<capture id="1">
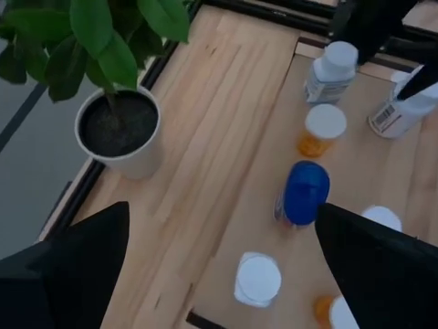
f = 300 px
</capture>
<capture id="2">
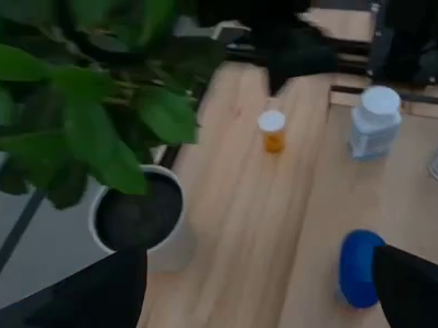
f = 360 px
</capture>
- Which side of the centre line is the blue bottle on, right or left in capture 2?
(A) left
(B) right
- B
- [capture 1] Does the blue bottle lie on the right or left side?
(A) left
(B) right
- B
